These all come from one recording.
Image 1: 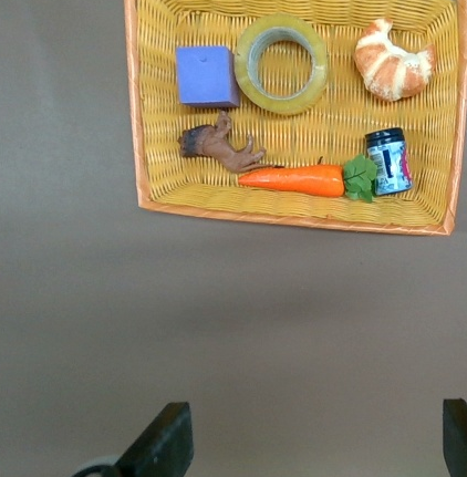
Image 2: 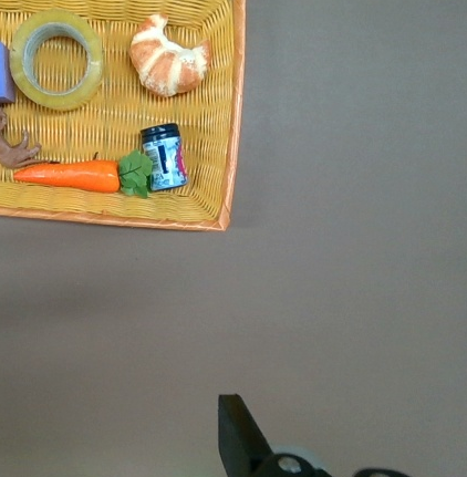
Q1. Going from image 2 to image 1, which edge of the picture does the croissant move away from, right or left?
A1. Left

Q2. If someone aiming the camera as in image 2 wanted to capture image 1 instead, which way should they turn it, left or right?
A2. Left

